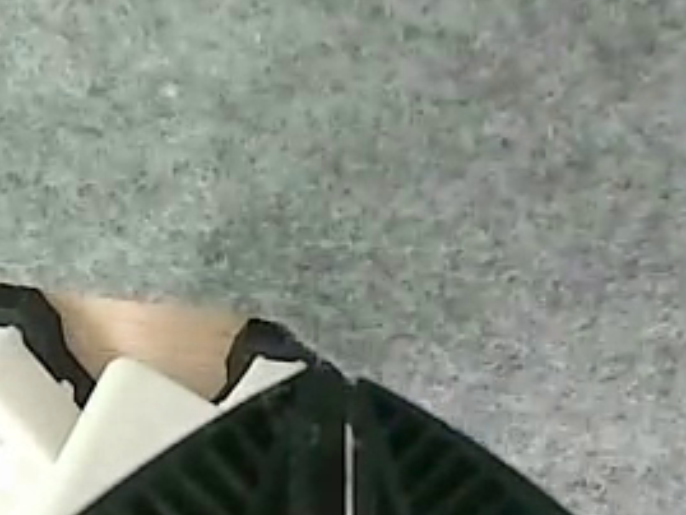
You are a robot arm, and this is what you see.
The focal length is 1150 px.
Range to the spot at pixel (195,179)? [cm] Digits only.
19.5
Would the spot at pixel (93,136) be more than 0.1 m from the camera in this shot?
yes
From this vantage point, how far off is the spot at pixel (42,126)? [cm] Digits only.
19.5
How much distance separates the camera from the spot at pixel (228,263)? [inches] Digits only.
8.0
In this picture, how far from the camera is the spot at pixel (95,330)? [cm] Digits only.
22.5
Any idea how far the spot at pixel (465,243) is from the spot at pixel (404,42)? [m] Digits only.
0.038
